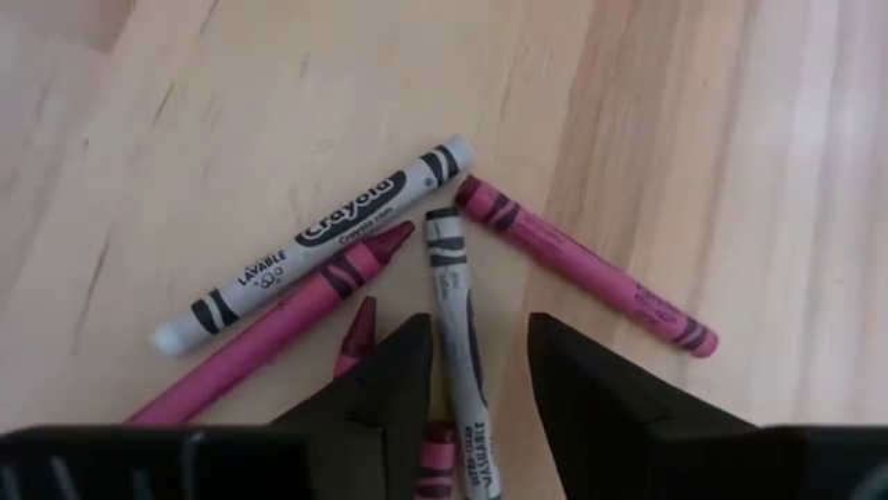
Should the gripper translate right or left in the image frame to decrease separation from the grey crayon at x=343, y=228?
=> Left.
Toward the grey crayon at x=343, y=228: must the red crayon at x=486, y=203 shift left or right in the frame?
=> Left.
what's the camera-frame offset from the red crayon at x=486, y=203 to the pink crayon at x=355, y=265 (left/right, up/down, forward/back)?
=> Left by 3 cm, down by 1 cm, back by 1 cm.
